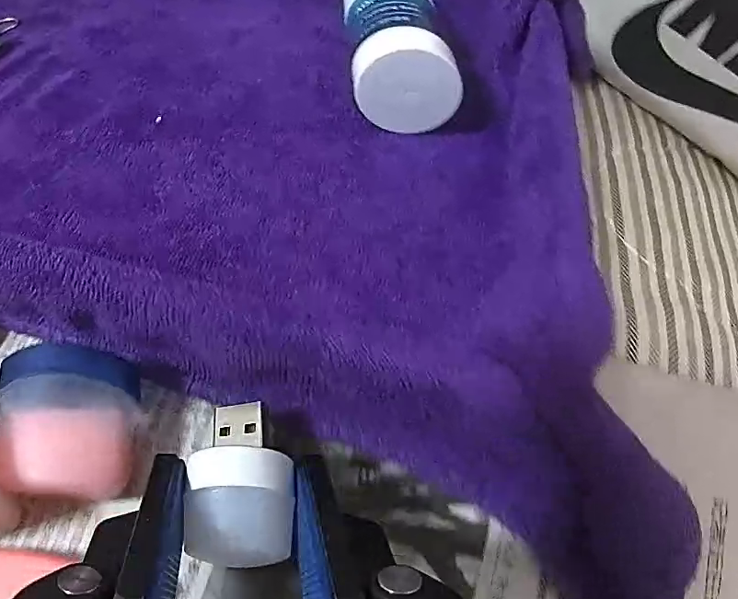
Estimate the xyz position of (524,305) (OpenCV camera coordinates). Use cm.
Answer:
(3.5, 0.1, 12.4)

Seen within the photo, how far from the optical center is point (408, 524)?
123 mm

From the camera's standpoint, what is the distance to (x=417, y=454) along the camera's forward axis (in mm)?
122

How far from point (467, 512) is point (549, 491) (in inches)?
1.00

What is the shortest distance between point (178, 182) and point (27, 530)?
0.11m

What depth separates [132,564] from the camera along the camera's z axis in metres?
0.07

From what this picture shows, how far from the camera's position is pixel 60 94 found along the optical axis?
0.634 ft

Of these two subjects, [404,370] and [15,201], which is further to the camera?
[15,201]

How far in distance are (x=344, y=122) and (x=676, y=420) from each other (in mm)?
143

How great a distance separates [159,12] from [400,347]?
8.60 inches

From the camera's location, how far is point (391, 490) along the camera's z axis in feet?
0.42

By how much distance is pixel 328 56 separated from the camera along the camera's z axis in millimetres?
216

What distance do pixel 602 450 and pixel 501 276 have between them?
62mm

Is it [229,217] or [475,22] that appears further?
[475,22]

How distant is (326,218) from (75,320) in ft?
0.26

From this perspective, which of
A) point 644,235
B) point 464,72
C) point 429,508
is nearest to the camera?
point 429,508

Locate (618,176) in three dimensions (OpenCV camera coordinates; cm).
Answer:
(10.0, -4.8, 20.4)

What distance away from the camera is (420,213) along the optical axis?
0.562 feet

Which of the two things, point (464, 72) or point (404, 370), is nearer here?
point (404, 370)

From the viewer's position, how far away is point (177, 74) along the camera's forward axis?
20.3 cm

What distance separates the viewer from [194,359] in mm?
117

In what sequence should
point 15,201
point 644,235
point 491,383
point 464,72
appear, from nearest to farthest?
point 491,383 < point 15,201 < point 644,235 < point 464,72

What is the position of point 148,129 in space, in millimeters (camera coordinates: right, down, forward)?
(-75, -62, 183)
